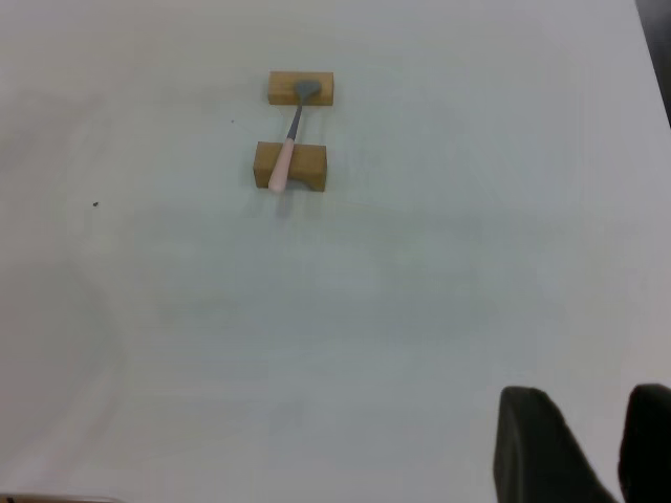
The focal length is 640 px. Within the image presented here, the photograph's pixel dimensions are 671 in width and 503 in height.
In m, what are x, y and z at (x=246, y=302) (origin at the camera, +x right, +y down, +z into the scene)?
(-0.071, 0.039, 0.541)

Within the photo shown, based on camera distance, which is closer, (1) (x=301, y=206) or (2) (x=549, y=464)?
(2) (x=549, y=464)

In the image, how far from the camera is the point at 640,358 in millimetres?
515

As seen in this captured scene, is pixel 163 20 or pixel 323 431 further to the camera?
pixel 163 20

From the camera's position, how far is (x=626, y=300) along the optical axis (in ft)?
1.775

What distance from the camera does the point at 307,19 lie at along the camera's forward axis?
71.1 cm

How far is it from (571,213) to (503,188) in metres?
0.064

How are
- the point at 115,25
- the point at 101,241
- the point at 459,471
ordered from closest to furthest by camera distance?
the point at 459,471 → the point at 101,241 → the point at 115,25

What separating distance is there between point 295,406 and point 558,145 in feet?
1.175

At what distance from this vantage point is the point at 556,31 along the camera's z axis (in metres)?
0.699

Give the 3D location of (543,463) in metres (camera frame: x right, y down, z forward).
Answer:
(0.031, 0.030, 0.093)

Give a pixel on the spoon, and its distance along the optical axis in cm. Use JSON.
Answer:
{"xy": [282, 161], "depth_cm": 57.2}

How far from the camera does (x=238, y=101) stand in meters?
0.652

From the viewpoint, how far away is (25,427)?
489 mm

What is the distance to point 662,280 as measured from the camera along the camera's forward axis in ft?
1.805

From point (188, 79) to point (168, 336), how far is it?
28.9 centimetres

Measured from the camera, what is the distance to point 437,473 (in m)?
0.470

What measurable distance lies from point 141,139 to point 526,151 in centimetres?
37.5
